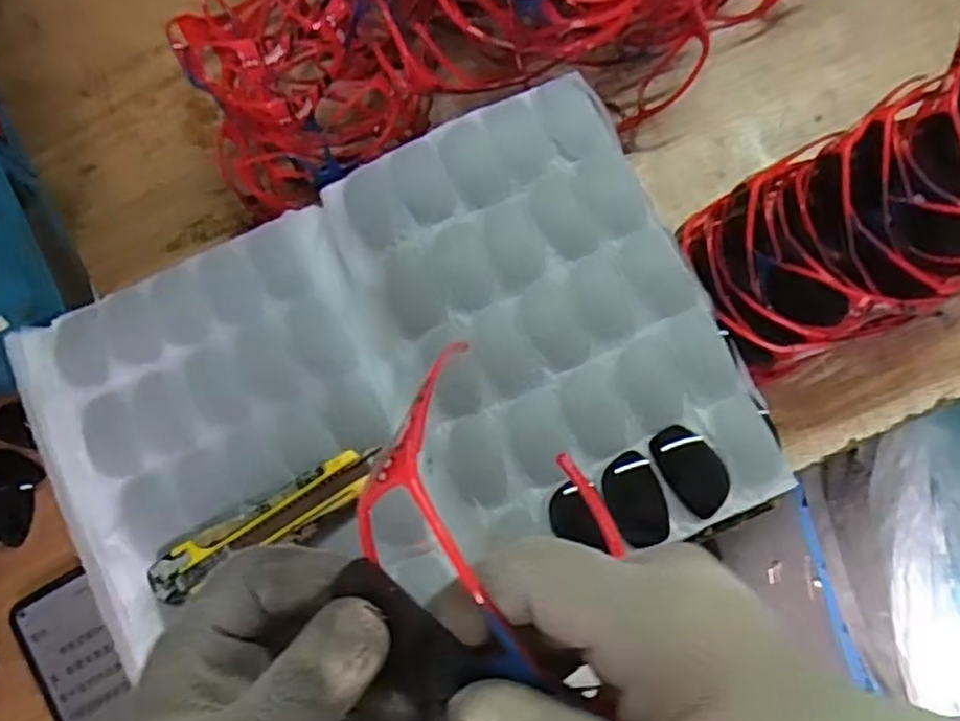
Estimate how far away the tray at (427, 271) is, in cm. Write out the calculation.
Edge pixels: (66, 523), (695, 275)
Physical size ≈ 42.4 cm
Size in the image = √((695 − 66)² + (523 − 275)²) = 676 px
Focal length ≈ 740 px
Depth = focal length × physical size / size in the image = 740 × 42.4 / 676 = 46.4 cm
